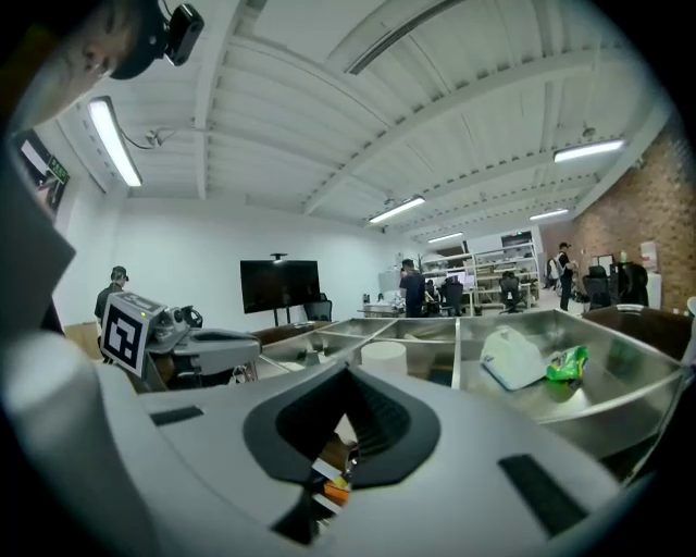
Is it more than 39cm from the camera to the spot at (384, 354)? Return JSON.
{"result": false}
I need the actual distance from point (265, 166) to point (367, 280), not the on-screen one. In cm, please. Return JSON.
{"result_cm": 310}
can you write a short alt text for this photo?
a fisheye view from a gripper over metal sorting bins in a bright workshop with people in the background.
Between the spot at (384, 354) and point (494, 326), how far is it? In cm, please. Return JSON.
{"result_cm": 43}
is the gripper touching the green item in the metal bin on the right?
no, the green item is lying in the bin away from the gripper.
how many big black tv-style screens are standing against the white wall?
there's one big black screen by the white wall.
